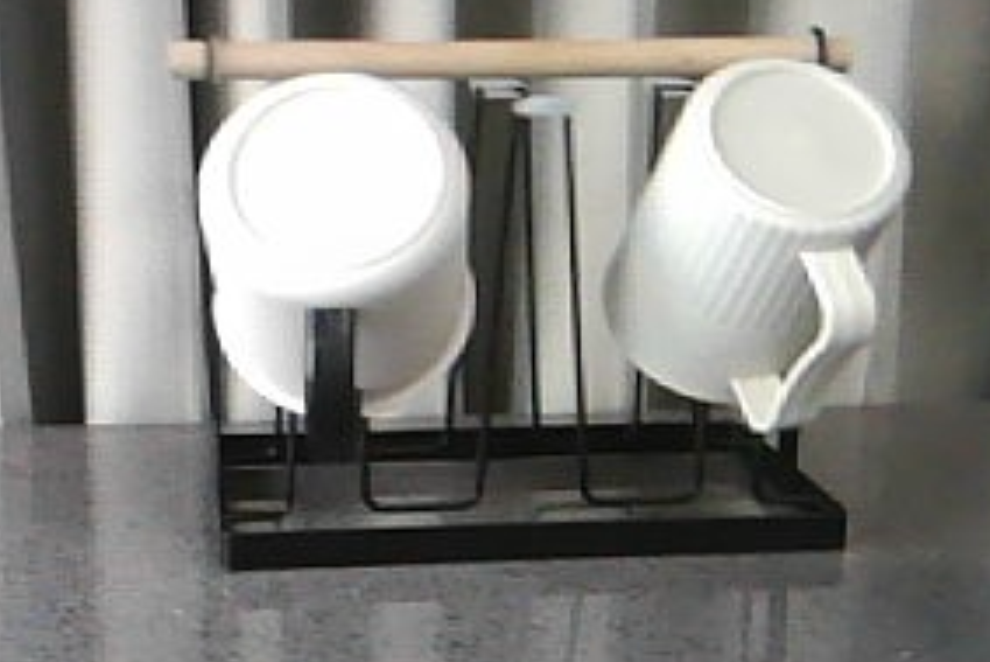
The distance between the lens and the cup seen at (743, 299) is 562mm.
A grasp on the cup seen at (743, 299) requires a jaw opening of about 84mm.
